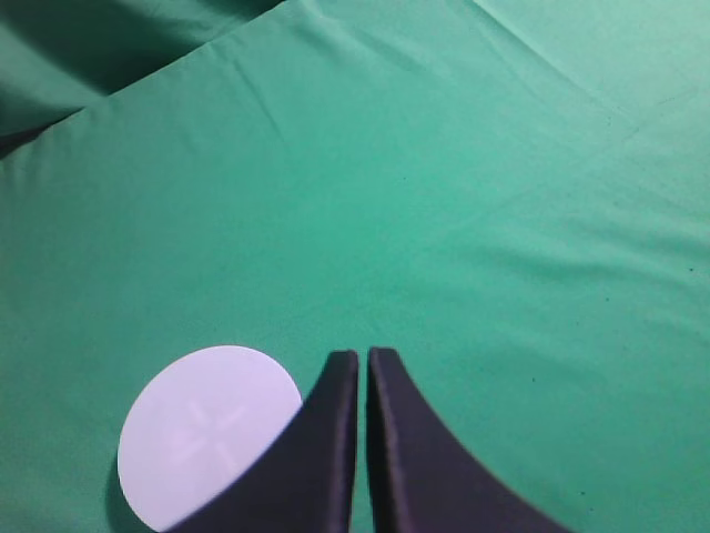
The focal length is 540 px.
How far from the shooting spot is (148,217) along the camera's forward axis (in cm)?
48.0

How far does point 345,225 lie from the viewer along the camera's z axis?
0.421m

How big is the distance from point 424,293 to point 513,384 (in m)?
0.083

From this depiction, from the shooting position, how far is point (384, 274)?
15.32 inches

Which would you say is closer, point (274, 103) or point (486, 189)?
point (486, 189)

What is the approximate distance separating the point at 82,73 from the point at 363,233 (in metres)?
0.388

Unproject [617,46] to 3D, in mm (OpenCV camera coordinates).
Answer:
(214, -165, 450)

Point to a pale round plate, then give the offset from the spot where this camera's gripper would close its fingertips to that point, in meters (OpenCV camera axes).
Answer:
(205, 434), offset (-0.097, 0.087, 0.229)

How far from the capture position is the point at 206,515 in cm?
6.2

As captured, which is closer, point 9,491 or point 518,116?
point 9,491

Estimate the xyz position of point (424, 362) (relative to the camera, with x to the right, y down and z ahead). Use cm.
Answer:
(4.4, 7.3, 34.7)

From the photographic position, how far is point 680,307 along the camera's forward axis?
327 mm

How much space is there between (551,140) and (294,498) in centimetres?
39.8

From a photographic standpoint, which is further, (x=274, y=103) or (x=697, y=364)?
(x=274, y=103)

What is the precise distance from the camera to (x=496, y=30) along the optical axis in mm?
497

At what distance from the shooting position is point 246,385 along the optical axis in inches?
14.29

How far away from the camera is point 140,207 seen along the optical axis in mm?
489
